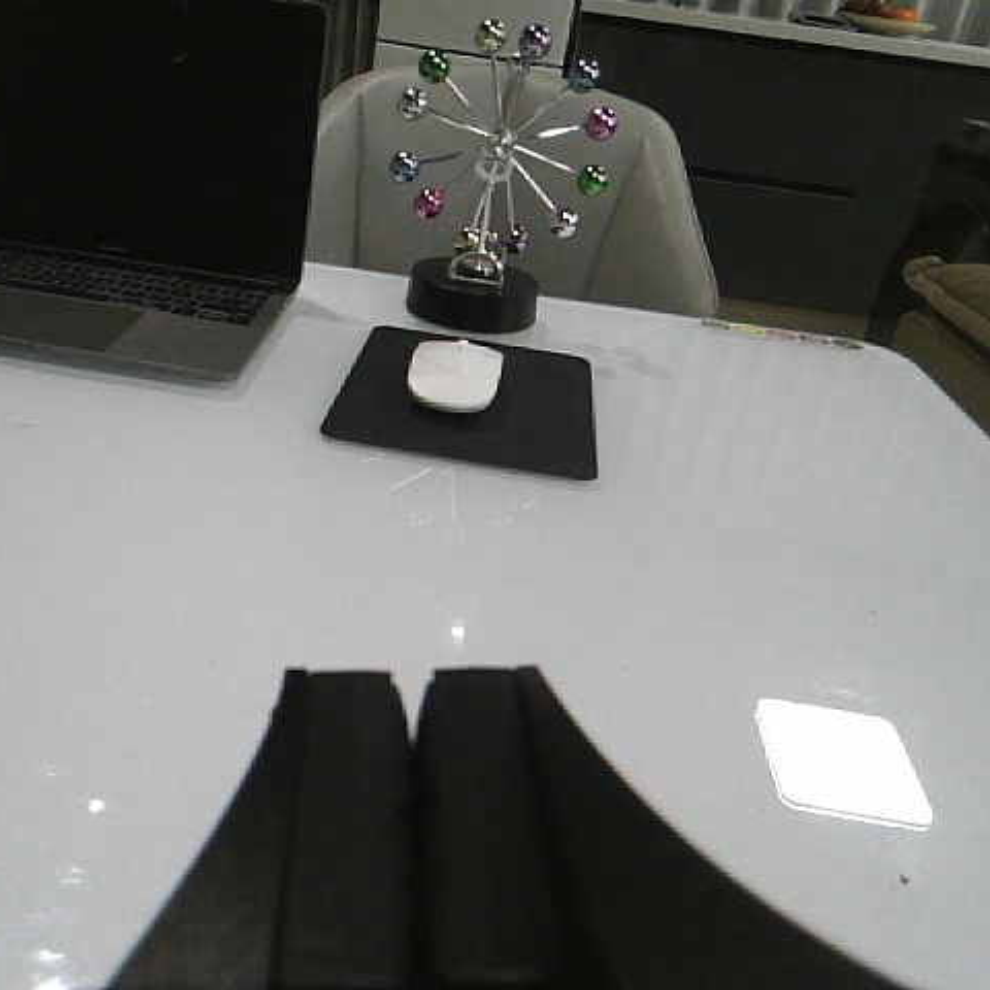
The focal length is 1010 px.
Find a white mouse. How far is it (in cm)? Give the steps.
Pixel: (454, 376)
Opposite edges: (409, 376), (500, 376)
Size in pixels = 500 − 409 = 91 px
Real size ≈ 5.8 cm
Depth = focal length × real size ÷ size in pixels = 1010 × 5.8 ÷ 91 = 64.4 cm
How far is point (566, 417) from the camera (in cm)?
65.3
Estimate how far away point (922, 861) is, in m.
0.353
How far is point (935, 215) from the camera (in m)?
2.061
